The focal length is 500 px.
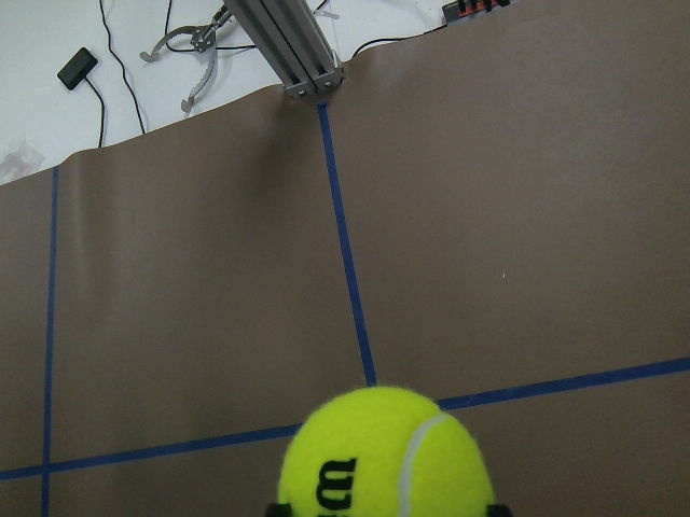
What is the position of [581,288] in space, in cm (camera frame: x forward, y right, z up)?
(44.3, 21.1, -2.8)

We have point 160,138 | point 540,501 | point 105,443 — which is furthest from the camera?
point 160,138

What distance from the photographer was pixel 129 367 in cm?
57.1

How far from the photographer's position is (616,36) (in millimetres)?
493

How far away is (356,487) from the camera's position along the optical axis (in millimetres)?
146

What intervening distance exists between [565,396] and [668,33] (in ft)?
1.187

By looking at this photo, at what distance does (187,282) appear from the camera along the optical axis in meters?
0.577

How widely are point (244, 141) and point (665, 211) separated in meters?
0.450

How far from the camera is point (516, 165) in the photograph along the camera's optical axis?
491 mm

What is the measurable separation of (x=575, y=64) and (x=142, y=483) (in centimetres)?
62.4

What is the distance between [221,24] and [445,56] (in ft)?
1.409

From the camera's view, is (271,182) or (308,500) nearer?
(308,500)

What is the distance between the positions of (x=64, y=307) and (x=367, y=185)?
16.23 inches

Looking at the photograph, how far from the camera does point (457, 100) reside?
1.738 ft

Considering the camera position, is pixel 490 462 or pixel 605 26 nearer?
pixel 490 462

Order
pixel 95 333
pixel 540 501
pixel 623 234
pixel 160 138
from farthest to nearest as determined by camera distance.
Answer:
pixel 160 138, pixel 95 333, pixel 623 234, pixel 540 501

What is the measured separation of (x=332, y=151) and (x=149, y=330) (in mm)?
295

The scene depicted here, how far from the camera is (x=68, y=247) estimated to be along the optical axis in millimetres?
649

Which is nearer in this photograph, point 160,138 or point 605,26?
point 605,26

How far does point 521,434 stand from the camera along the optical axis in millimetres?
428

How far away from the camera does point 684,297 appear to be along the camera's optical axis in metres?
0.416

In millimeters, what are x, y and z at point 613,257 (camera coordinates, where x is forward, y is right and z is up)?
(441, 239, -1)

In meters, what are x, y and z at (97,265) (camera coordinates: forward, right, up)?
(0.626, -0.312, -0.011)
